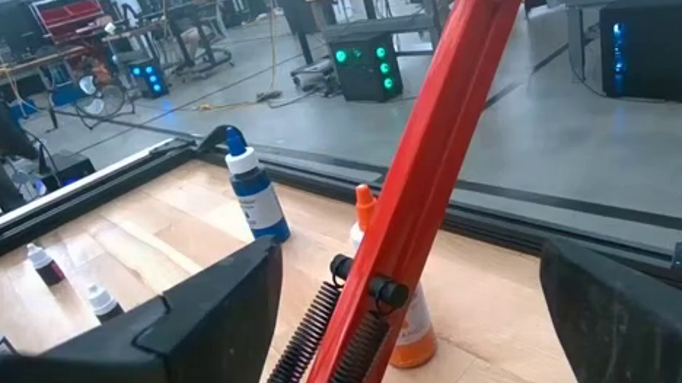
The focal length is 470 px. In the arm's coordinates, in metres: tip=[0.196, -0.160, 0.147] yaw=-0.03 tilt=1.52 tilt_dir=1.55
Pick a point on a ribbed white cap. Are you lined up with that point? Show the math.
Ribbed white cap: pixel (242, 163)
Going straight down, the gripper lands: below the picture
Offset right in the picture ≈ -0.145 m
Offset up in the picture ≈ 0.303 m
Picture right, in the arm's axes = (cos(yaw), sin(yaw)) = (cos(-0.03), sin(-0.03)) = (1.000, -0.030)
Picture up, in the arm's axes = (-sin(yaw), cos(yaw)) = (0.030, 1.000)
Move = offset right × picture right + offset up × picture up = -0.145 × (1.000, -0.030) + 0.303 × (0.030, 1.000) = (-0.136, 0.307) m
New position = tip + move = (0.196, -0.160) + (-0.136, 0.307) = (0.060, 0.147) m
Length of the move = √((-0.136)² + 0.307²) = 0.336 m
Lined up (within 0.02 m)? 0.336 ≥ 0.02, so no
